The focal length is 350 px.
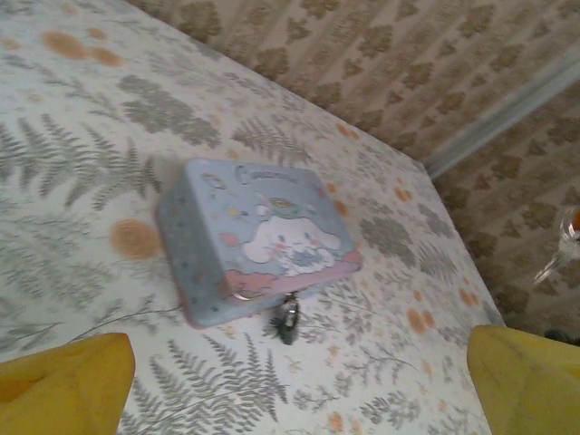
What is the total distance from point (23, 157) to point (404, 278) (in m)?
0.511

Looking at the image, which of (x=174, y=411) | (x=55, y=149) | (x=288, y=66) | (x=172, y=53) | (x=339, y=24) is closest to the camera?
(x=174, y=411)

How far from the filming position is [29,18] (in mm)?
364

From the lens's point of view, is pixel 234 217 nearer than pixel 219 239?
No

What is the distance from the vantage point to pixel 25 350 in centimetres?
21.9

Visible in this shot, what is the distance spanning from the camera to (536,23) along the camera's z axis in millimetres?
686

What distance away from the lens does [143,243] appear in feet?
1.017

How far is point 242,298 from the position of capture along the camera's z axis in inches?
9.97

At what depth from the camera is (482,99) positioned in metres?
0.833

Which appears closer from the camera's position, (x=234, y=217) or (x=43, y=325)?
(x=43, y=325)

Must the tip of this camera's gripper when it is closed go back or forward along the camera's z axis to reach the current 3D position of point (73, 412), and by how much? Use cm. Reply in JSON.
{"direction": "back", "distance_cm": 2.2}

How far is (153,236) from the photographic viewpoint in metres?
0.319

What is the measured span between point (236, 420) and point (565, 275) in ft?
2.462

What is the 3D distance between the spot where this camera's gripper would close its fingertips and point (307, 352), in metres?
0.286

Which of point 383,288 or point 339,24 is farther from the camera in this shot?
point 339,24

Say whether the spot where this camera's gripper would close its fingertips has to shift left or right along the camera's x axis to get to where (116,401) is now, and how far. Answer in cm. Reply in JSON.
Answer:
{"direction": "left", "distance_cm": 4.6}

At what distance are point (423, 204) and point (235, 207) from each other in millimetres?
615

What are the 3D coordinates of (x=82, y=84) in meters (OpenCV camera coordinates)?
(-0.218, -0.138, 0.361)

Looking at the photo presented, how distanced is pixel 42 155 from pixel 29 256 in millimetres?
95

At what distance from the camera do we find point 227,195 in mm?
298

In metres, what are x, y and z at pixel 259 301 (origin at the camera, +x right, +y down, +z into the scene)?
(-0.026, 0.064, 0.270)

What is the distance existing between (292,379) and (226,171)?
0.202 meters

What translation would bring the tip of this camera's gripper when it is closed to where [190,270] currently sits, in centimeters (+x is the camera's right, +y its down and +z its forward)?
(-8.5, 0.8, 19.2)

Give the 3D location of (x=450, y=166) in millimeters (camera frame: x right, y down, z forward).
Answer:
(433, -142, 965)

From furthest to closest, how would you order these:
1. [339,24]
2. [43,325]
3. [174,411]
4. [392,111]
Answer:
1. [392,111]
2. [339,24]
3. [174,411]
4. [43,325]

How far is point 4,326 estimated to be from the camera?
0.218m

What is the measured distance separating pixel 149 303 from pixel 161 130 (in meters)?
0.205
